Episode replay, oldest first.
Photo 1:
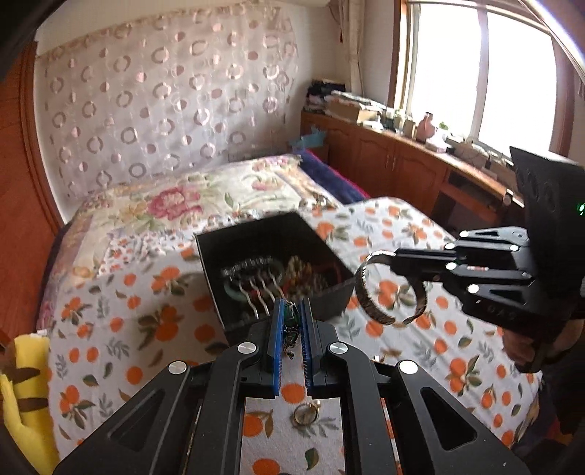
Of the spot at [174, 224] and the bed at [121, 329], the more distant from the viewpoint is the spot at [174, 224].
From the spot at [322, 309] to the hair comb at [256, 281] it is 75mm.
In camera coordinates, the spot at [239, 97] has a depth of 1570mm.
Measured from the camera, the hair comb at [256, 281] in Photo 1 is 233mm away.
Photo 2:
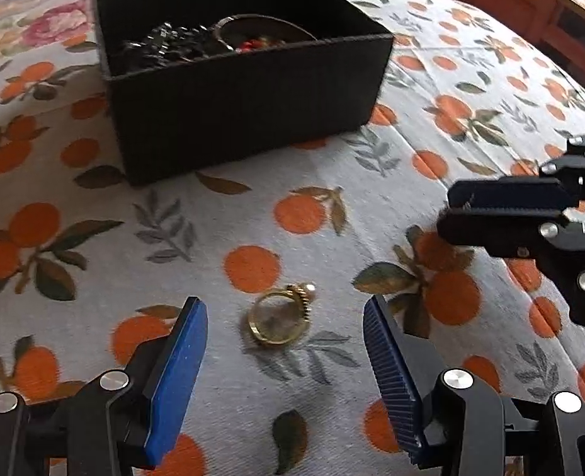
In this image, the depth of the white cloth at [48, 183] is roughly 154mm.
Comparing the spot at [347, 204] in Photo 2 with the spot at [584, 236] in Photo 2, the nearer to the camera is the spot at [584, 236] in Photo 2.
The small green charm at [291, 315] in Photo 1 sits 121mm from the camera.
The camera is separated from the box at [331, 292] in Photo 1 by 188mm.
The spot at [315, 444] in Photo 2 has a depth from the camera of 112mm.
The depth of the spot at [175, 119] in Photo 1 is 1429mm.
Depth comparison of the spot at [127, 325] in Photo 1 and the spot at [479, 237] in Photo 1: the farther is the spot at [127, 325] in Photo 1.
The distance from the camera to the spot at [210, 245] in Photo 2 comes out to 148mm.
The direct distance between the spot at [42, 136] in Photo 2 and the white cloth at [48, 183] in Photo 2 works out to 37mm.
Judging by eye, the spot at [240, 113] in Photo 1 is 1671mm from the camera.
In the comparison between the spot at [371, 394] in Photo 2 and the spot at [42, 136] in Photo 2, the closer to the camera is the spot at [371, 394] in Photo 2.
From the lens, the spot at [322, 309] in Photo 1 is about 201mm away.
